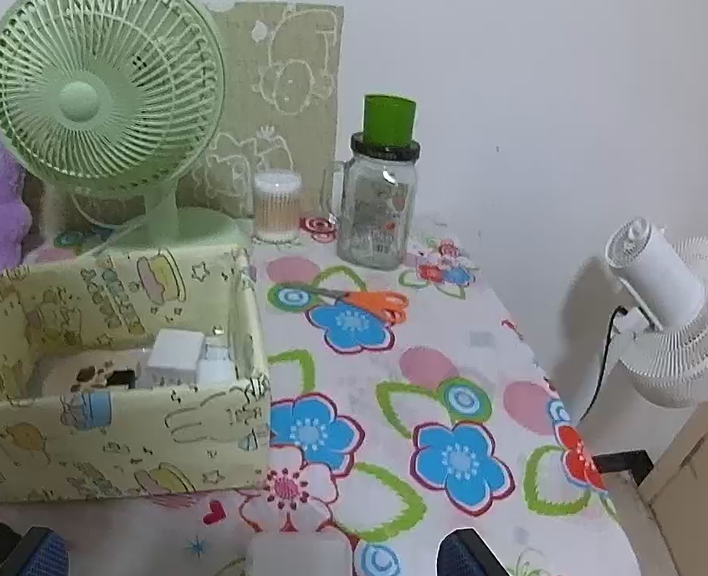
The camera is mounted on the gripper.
The camera depth at the spot at pixel 461,139 is 0.655 m.
The distance from the camera to the spot at pixel 554,267 comes out to 0.804 m.
Looking through the camera, the spot at pixel 444,68 is about 0.594 m away.
Seen from the camera, of the spot at pixel 395,519 and the spot at pixel 344,11 the further one is the spot at pixel 344,11.
The distance from the camera to the spot at pixel 259,574 comes out to 0.217 m.
The photo places the spot at pixel 364,321 at a depth of 0.470 m.
